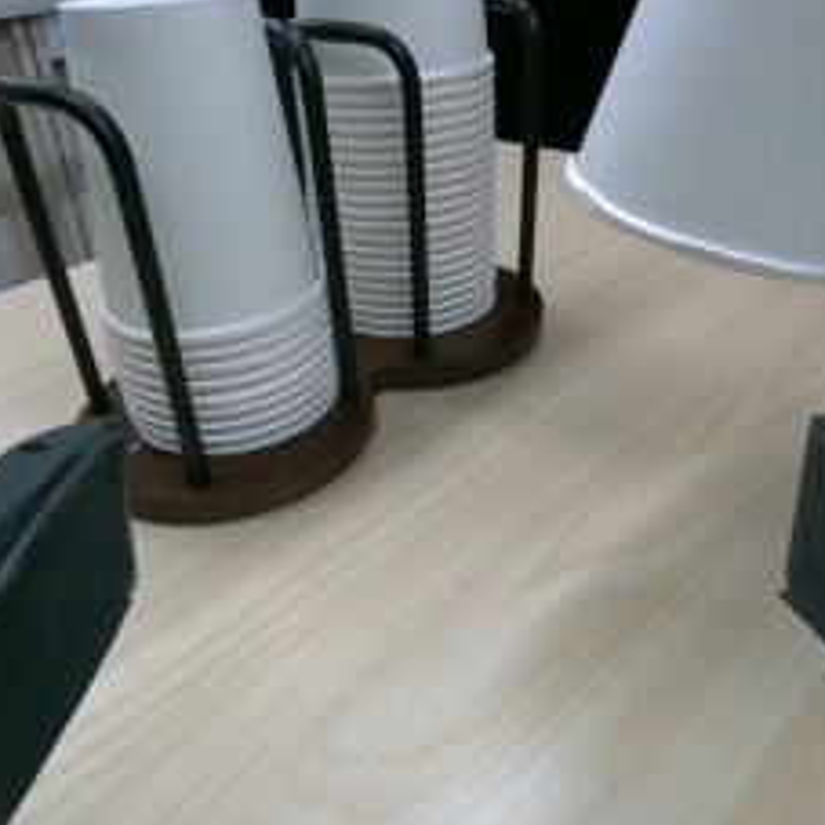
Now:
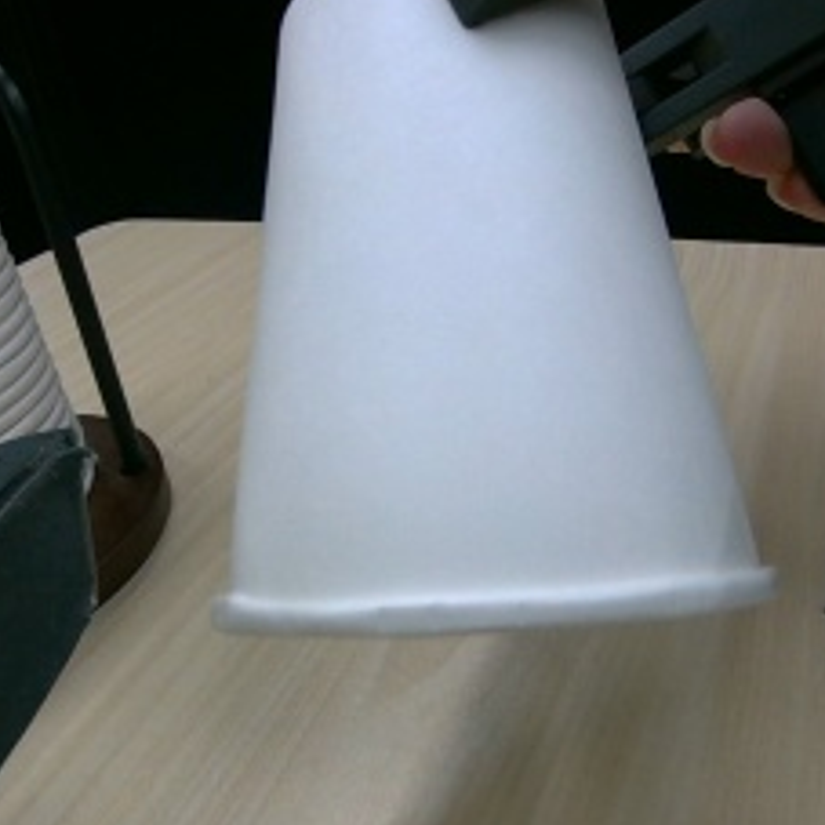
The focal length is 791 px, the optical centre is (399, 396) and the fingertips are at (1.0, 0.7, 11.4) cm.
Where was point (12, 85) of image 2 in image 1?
[534, 17]
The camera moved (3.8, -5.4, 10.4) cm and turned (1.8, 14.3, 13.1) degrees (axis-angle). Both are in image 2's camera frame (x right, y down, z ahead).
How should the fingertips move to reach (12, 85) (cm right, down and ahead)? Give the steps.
Match in image 1: (534, 17)
Lens distortion: small
With the camera's turn undone = (534, 17) rotated by (-1.8, -14.3, -13.1) degrees = (251, 48)
Shift in x = 251 − 12 = 239 px
Pixels from centre = 251 − 399 = -148 px
Depth = (focal length × move right − pixels from centre × move ahead) ÷ shift = (791 × 3.8 − (-148) × 10.4) ÷ 239 = (3005.8 − (-1539.2)) ÷ 239 = 4545 ÷ 239 = 19.0 cm
Right of the camera ≈ -9.4 cm
Down from the camera ≈ -7.6 cm
From the fingertips = (right, down, depth) − fingertips = (-9.4, -7.6, 19.0) − (1.0, 0.7, 11.4) = (-10.4, -8.3, 7.6) cm
Would the fingertips close on that exact spot? no
